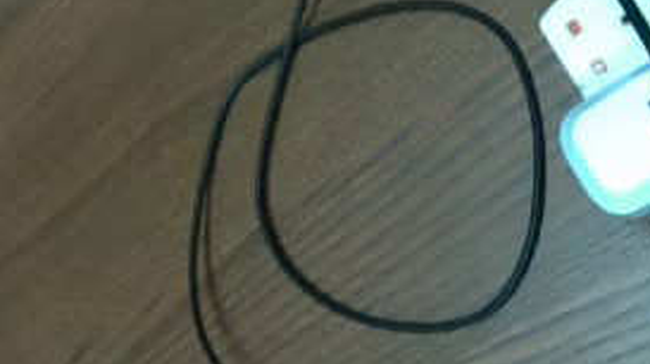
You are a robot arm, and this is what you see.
Of pixel 134,96 and pixel 322,265, the one nearer the lens is pixel 322,265.
The segment joining pixel 86,322 and pixel 20,170 has a length of 13.0 cm.
The camera sees pixel 534,258 at a depth of 36.4 cm.
The camera sees pixel 272,272 at a depth of 44.6 cm.
